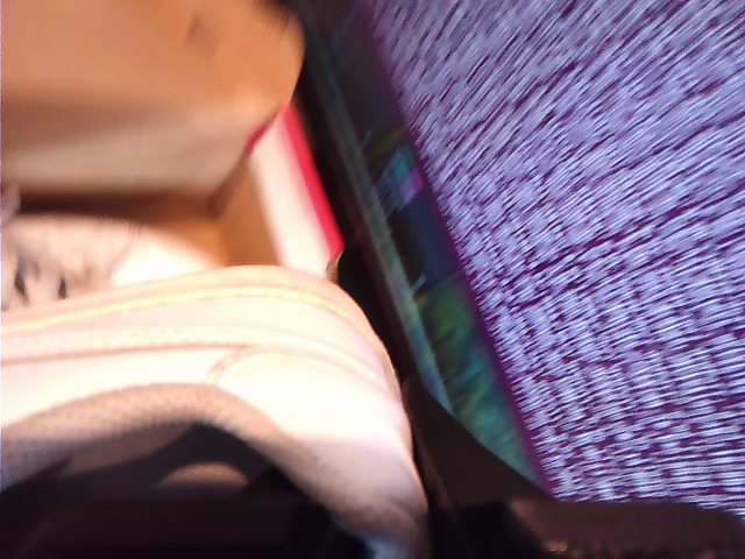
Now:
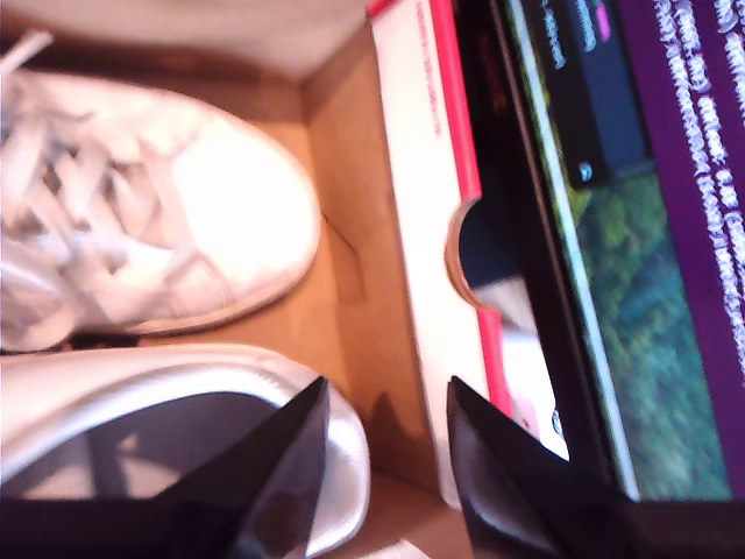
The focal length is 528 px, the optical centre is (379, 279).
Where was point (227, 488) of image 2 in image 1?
on the gripper
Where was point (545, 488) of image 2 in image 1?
on the gripper
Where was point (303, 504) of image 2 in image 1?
on the gripper
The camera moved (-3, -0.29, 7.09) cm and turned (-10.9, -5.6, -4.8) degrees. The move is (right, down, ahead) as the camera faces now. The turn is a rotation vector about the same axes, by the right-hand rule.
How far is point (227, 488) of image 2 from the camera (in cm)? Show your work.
In image 1: it moves with the camera, so can't triangulate
Estimated depth ≈ 8.1 cm
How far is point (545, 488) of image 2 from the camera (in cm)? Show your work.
In image 1: it moves with the camera, so can't triangulate
Estimated depth ≈ 8.1 cm
